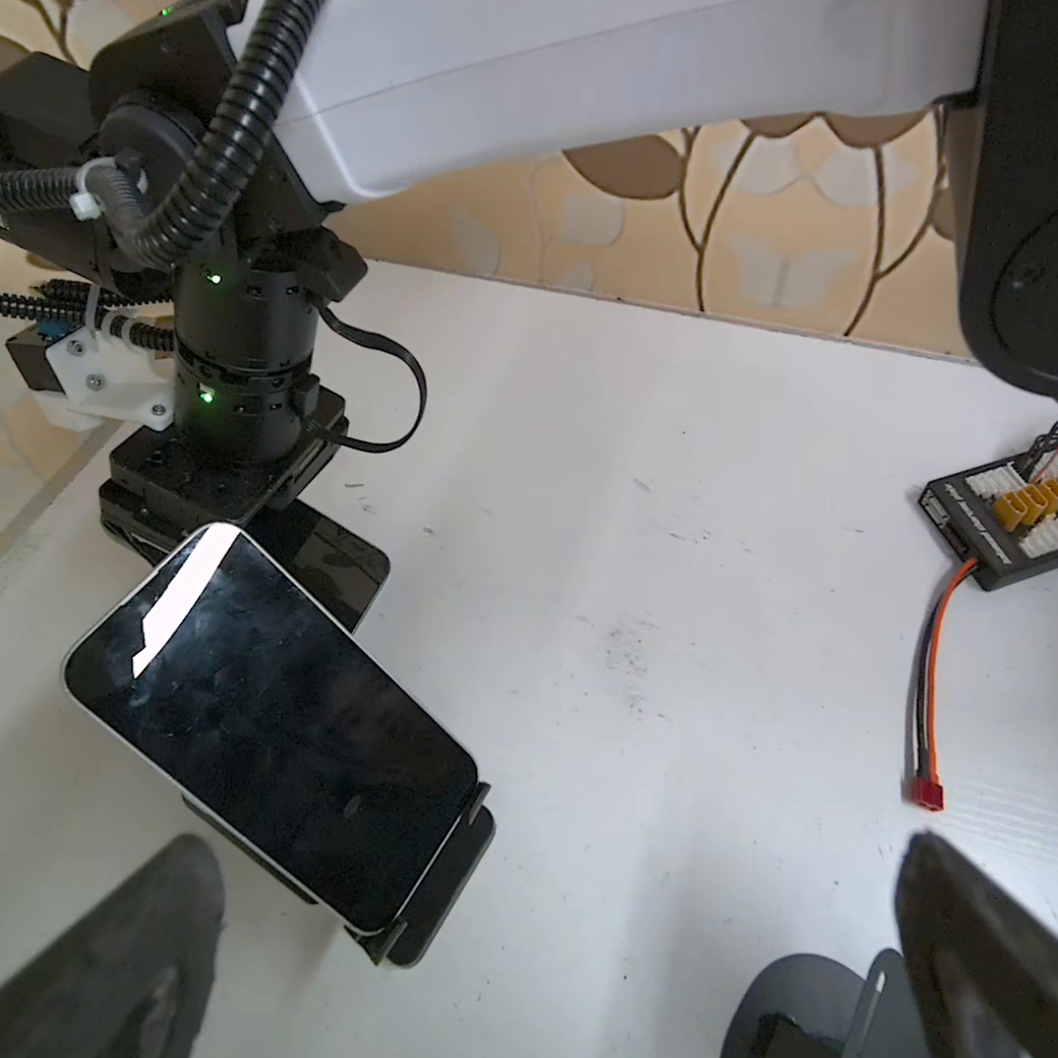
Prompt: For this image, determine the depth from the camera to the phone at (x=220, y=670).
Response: 9 in

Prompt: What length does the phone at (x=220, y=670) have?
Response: 6 in

